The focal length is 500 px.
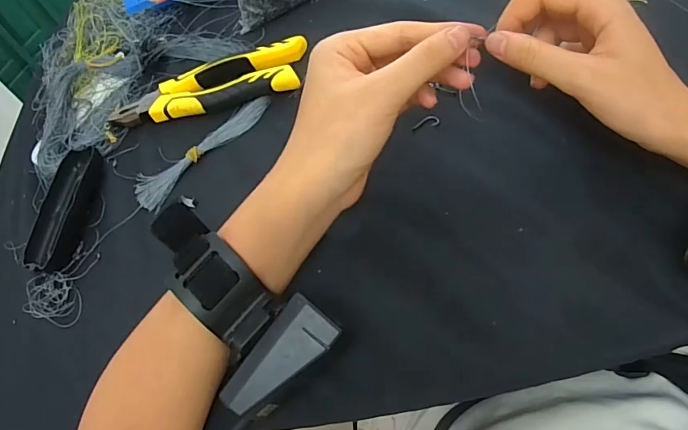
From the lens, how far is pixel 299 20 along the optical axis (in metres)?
0.407

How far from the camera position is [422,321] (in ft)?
0.805

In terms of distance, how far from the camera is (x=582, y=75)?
8.08 inches

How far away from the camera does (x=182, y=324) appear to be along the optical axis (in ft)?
0.752

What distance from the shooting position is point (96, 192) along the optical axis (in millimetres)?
392

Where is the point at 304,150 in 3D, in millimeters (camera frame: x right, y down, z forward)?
(-19, -30, 235)

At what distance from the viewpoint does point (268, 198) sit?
0.775 ft

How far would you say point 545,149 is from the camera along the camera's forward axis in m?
0.272

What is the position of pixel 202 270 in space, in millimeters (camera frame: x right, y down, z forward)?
(-67, 25, 227)

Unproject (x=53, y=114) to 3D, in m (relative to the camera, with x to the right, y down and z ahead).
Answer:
(-0.303, -0.107, 0.439)

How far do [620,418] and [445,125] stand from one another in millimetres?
245

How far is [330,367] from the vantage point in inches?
9.93

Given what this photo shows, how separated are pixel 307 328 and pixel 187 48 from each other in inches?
12.76

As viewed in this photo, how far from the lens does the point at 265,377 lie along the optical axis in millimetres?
226
